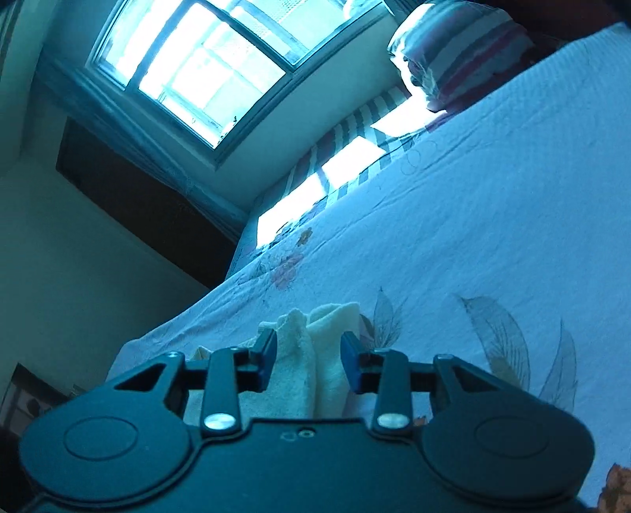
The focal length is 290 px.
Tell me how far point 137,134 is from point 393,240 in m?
2.118

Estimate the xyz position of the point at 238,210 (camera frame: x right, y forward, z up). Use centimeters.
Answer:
(-50.2, 209.0, 42.2)

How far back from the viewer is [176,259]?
8.673ft

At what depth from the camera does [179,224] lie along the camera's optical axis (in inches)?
91.11

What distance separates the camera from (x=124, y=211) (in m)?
2.311

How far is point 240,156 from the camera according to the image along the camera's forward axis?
1865 mm

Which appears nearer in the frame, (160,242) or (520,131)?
(520,131)

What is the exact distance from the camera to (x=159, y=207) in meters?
2.218

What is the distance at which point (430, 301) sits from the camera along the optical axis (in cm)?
13.9

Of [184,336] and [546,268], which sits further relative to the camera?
[184,336]

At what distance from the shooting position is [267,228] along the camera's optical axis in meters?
1.456

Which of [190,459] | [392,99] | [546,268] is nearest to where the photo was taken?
[190,459]

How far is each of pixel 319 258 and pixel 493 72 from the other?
96.1 cm

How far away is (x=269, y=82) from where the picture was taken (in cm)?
160.0

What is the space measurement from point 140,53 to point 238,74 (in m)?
0.797

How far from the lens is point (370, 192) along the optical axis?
0.250 m

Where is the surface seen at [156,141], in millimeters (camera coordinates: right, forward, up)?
(-1085, 1783, 921)

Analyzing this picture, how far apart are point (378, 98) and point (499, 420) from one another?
171.4 centimetres

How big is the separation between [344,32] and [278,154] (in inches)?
35.43

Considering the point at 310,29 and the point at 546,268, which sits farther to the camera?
the point at 310,29

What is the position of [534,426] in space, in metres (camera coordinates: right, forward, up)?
(0.052, 0.045, -0.036)

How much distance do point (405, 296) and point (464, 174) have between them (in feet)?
0.300

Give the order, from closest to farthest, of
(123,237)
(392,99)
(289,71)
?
(392,99), (289,71), (123,237)
